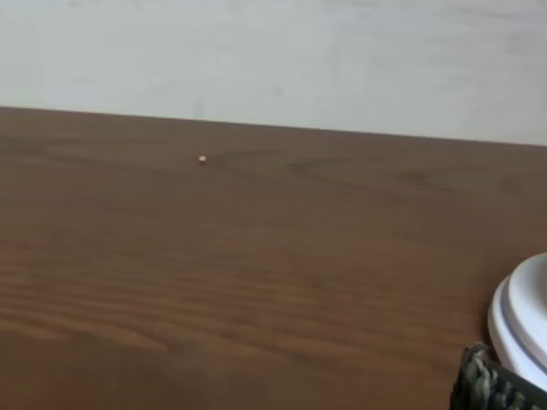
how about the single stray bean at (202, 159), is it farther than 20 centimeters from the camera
Yes
